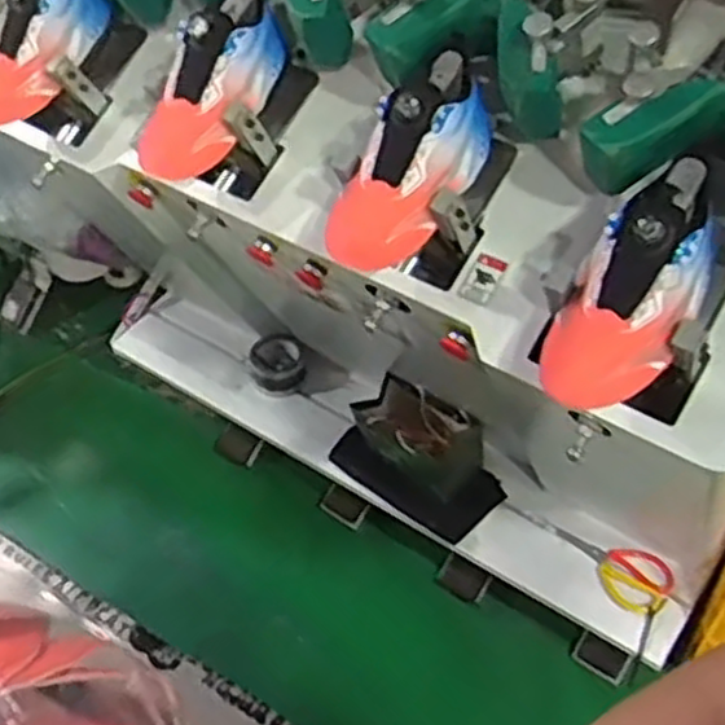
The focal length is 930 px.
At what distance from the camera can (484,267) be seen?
3.412 ft

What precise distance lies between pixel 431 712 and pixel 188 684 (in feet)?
2.928

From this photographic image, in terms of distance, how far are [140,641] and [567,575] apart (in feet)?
2.912

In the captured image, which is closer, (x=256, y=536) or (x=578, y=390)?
(x=578, y=390)

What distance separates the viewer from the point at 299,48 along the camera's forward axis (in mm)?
1159

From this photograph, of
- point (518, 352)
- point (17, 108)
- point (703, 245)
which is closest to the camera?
point (703, 245)

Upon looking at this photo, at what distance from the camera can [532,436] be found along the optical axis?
1.322 m

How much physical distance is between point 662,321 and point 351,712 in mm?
1022

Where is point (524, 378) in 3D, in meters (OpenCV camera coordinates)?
(0.173, 0.017, 0.980)

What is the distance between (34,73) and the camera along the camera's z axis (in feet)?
4.052

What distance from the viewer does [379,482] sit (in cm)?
163.3

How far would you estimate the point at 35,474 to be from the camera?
6.309 feet

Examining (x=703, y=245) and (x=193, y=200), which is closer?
(x=703, y=245)

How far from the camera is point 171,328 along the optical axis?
1959 mm

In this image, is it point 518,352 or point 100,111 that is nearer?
point 518,352

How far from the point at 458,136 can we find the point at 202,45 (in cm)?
34.3

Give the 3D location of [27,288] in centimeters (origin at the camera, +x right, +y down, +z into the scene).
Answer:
(-78.3, -17.4, 220.8)

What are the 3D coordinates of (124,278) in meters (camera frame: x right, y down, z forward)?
(-0.565, -0.199, 2.234)

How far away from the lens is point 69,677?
0.653 metres

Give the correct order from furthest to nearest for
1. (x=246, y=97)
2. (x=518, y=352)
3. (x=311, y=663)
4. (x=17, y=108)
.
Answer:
(x=311, y=663) > (x=17, y=108) > (x=246, y=97) > (x=518, y=352)

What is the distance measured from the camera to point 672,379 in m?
0.967

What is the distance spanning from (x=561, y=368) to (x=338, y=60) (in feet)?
1.724

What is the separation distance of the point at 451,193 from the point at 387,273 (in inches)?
5.85
